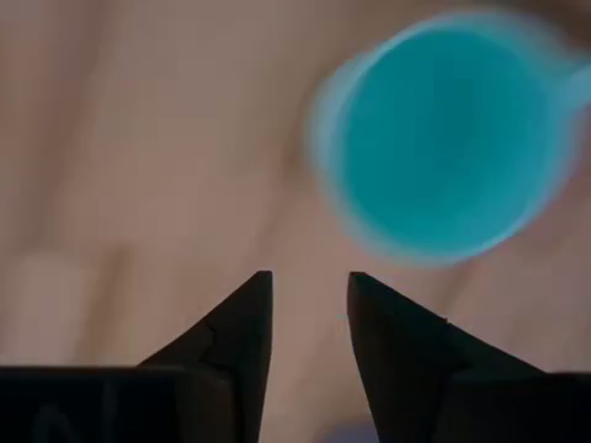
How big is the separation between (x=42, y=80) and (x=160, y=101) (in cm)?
6.2

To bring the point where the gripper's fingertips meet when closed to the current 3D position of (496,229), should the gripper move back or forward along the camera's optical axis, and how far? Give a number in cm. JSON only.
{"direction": "forward", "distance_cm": 4.4}

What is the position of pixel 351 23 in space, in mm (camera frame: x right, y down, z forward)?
(28, -100, 203)

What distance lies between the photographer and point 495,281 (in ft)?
0.852

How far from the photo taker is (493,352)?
66 millimetres

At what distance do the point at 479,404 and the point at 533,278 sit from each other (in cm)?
24.6

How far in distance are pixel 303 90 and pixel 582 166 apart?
0.556 ft

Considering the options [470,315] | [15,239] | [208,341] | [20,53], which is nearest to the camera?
[208,341]

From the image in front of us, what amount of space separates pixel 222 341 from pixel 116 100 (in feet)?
0.606

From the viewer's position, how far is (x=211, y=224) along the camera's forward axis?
0.767ft

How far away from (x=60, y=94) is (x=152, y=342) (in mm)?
160

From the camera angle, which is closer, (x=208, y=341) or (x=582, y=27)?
(x=208, y=341)

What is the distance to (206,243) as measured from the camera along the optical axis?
0.237 m

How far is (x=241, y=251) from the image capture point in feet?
0.789

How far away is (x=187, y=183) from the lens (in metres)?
0.225

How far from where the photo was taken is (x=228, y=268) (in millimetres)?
244

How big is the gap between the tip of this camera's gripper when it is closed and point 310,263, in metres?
0.137

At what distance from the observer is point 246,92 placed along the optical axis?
21.0 cm

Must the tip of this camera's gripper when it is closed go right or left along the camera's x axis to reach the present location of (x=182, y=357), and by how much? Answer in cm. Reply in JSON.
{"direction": "left", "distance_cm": 2.3}

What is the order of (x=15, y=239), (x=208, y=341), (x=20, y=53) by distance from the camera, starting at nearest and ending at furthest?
(x=208, y=341) → (x=20, y=53) → (x=15, y=239)

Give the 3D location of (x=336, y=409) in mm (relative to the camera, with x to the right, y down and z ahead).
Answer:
(29, 135, 287)

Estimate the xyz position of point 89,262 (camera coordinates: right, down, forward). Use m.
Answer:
(-0.127, 0.025, 0.238)

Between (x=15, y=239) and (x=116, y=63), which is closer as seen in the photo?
(x=116, y=63)

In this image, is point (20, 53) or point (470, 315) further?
point (470, 315)

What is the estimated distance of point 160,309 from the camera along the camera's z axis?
0.251 meters

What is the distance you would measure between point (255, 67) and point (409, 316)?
0.167 meters

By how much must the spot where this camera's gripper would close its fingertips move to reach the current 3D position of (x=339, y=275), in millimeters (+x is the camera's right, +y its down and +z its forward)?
(22, 13, 140)
